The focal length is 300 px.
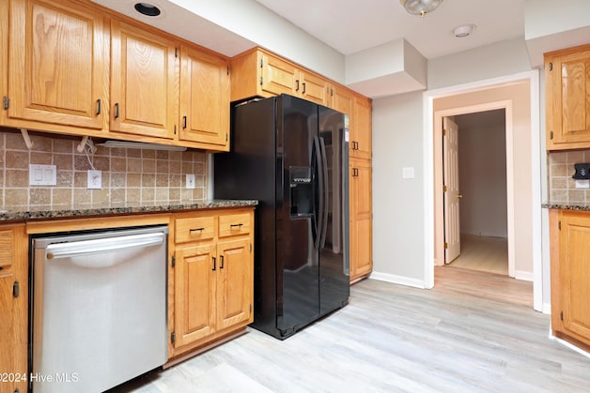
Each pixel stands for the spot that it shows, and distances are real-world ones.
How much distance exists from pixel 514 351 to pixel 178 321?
7.07 feet

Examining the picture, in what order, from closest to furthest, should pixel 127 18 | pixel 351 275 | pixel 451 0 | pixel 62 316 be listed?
1. pixel 62 316
2. pixel 127 18
3. pixel 451 0
4. pixel 351 275

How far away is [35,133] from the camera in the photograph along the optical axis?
171cm

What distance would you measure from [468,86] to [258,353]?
314 centimetres

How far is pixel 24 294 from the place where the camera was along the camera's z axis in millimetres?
1266

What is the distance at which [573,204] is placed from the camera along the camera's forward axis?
7.98 ft

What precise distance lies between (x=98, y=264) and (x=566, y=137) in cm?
315

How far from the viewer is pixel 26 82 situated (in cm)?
149

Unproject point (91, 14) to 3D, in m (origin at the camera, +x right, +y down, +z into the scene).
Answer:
(-1.16, -1.04, 1.70)

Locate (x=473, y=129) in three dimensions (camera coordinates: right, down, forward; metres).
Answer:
(4.34, -1.63, 7.36)

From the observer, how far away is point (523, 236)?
3683 mm

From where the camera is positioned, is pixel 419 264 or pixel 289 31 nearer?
pixel 289 31

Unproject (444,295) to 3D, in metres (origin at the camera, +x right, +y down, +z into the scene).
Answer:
(1.52, 1.01, 3.07)

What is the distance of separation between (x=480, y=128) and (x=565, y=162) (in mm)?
5422

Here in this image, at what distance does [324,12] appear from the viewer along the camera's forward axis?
7.90 ft

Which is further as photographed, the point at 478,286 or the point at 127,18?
the point at 478,286

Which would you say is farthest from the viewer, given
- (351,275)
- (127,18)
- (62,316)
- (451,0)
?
(351,275)

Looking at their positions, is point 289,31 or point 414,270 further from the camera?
point 414,270

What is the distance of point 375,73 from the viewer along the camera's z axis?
2.99 m

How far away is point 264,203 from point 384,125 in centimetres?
210

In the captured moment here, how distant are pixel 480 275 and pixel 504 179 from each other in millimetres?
4372

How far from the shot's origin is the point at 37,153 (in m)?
1.73

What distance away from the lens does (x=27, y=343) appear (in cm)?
127
